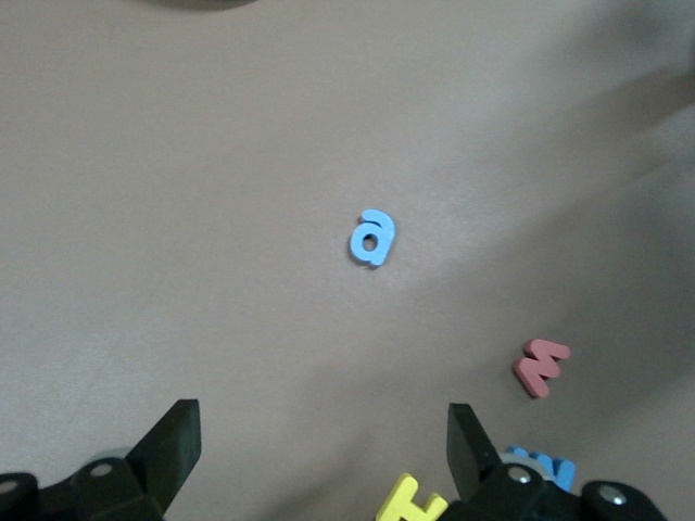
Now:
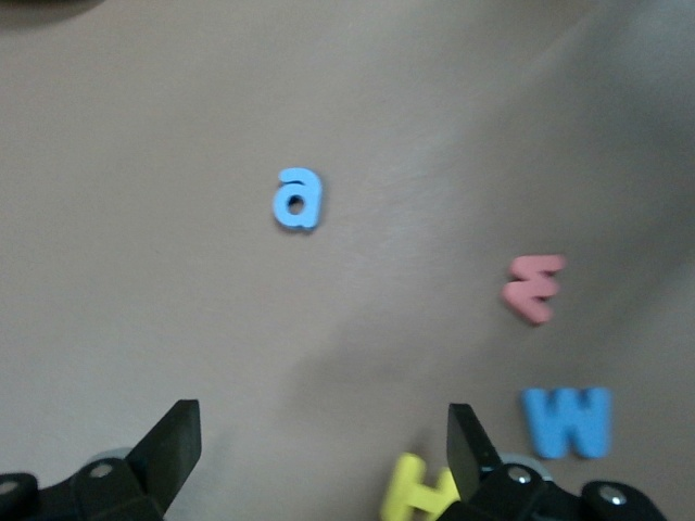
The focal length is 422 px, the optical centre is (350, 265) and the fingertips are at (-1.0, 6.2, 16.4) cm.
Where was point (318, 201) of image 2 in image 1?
[389, 244]
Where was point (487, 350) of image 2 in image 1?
[489, 406]
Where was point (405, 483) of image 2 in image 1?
[401, 499]
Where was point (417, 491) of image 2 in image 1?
[411, 508]
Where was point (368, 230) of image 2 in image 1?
[422, 280]
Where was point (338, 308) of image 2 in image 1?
[380, 339]
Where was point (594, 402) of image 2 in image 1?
[563, 472]
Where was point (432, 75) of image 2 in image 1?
[509, 164]
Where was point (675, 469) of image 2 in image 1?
out of view
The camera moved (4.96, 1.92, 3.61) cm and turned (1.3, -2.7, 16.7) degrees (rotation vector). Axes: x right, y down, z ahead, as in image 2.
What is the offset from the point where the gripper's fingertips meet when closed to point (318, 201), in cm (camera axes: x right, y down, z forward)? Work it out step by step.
Same point in image 1: (389, 244)
Lens distortion: small
Without the rotation = (389, 244) rotated by (-1.3, 2.7, -16.7) degrees = (402, 240)
Parallax in x = 402 - 318 = 84 px
Pixels from centre = 402 - 350 = 52 px
Depth = (focal length * move right - pixels from centre * move ahead) / parallax = (422 * 4.96 - 52 * 3.61) / 84 = (2093.12 - 187.72) / 84 = 1905.4 / 84 = 22.7 cm
Right of the camera = (x - centre x) * depth / focal length = (318 - 350) * 22.7 / 422 = -1.7 cm
Down from the camera = (y - centre y) * depth / focal length = (201 - 265) * 22.7 / 422 = -3.4 cm
From the fingertips = (right, down, depth) - fingertips = (-1.7, -3.4, 22.7) - (-1.0, 6.2, 16.4) = (-0.7, -9.6, 6.3) cm
Between the fingers? no
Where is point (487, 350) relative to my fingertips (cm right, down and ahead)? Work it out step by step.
Same point in image 1: (489, 406)
Lens distortion: small
Without the rotation = (489, 406) rotated by (-1.3, 2.7, -16.7) degrees = (549, 369)
Parallax in x = 549 - 487 = 62 px
Pixels from centre = 549 - 350 = 199 px
Depth = (focal length * move right - pixels from centre * move ahead) / parallax = (422 * 4.96 - 199 * 3.61) / 62 = (2093.12 - 718.39) / 62 = 1374.73 / 62 = 22.2 cm
Right of the camera = (x - centre x) * depth / focal length = (487 - 350) * 22.2 / 422 = 7.2 cm
Down from the camera = (y - centre y) * depth / focal length = (350 - 265) * 22.2 / 422 = 4.5 cm
From the fingertips = (right, down, depth) - fingertips = (7.2, 4.5, 22.2) - (-1.0, 6.2, 16.4) = (8.2, -1.7, 5.8) cm
Between the fingers? no
